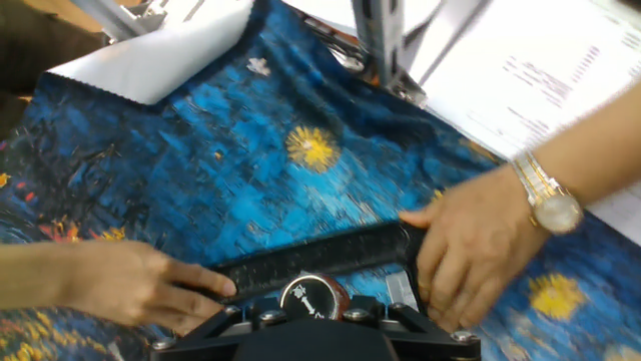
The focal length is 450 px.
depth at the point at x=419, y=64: 50 centimeters.
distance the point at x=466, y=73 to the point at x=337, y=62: 14 centimeters.
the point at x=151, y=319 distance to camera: 43 centimeters.
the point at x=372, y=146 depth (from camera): 48 centimeters.
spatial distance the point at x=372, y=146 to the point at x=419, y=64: 11 centimeters.
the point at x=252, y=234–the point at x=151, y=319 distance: 13 centimeters.
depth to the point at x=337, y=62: 49 centimeters.
